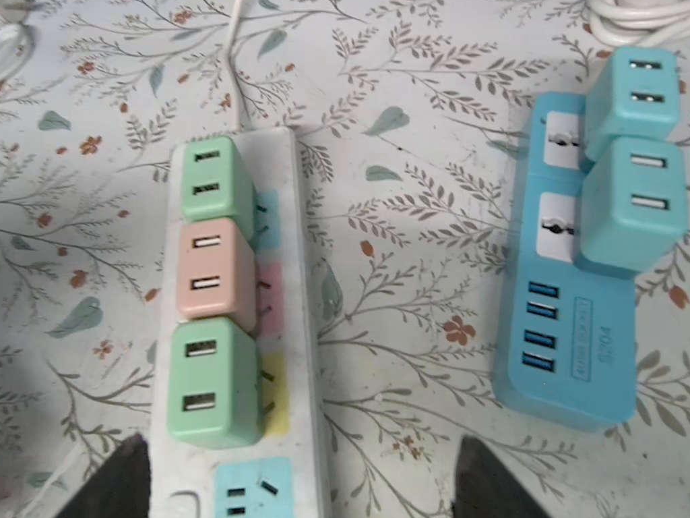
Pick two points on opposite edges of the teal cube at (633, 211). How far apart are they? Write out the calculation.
Actual size ≈ 5.3 cm
Edge pixels: (631, 274), (636, 138)
Size in the image = √((636 - 631)² + (274 - 138)²) = 136 px
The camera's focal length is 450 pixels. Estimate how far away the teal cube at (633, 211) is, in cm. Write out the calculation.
Depth = focal length · actual size / size in the image = 450 · 5.3 / 136 = 17.5 cm
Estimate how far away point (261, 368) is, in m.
0.209
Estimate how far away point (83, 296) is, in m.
0.280
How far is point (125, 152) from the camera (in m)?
0.329
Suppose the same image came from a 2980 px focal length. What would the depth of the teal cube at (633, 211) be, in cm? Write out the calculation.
Depth = focal length · actual size / size in the image = 2980 · 5.3 / 136 = 116.1 cm
